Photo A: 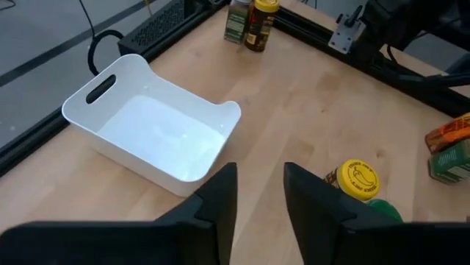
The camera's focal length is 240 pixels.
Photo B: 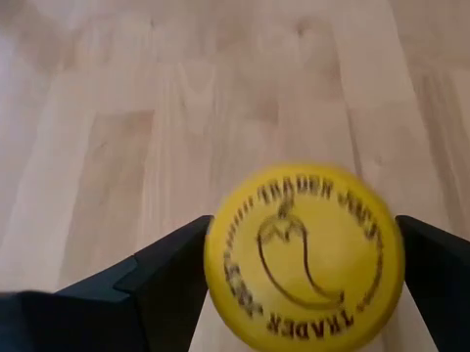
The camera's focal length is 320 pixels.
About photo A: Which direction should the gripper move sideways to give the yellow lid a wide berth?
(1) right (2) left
(2)
